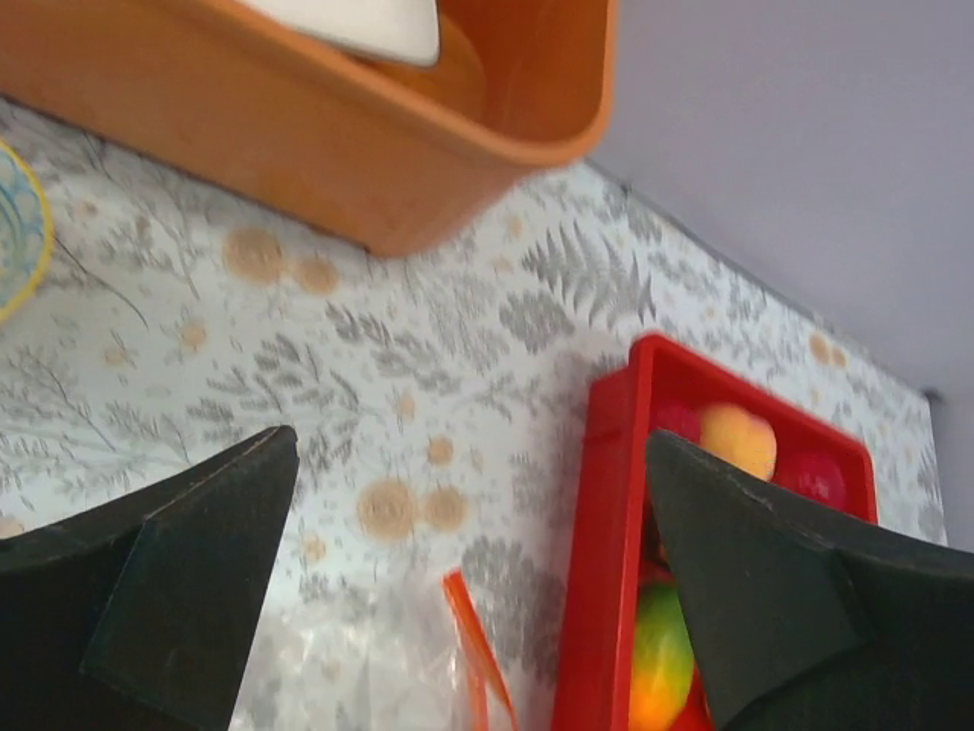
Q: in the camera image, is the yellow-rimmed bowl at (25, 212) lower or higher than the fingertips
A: higher
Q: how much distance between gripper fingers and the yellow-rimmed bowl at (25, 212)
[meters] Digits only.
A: 0.265
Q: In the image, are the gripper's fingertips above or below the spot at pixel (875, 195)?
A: below
